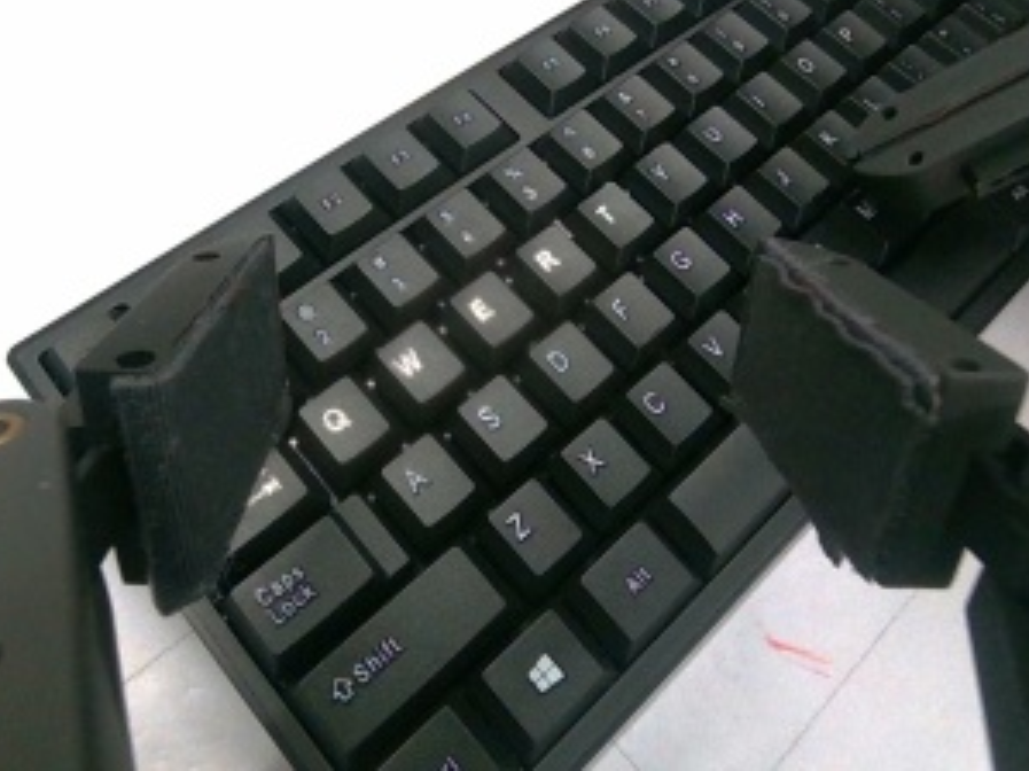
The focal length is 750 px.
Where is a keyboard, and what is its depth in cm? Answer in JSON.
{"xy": [524, 514], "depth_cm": 13.8}
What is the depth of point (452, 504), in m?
0.14
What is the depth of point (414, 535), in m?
0.14
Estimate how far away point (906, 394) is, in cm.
7.4
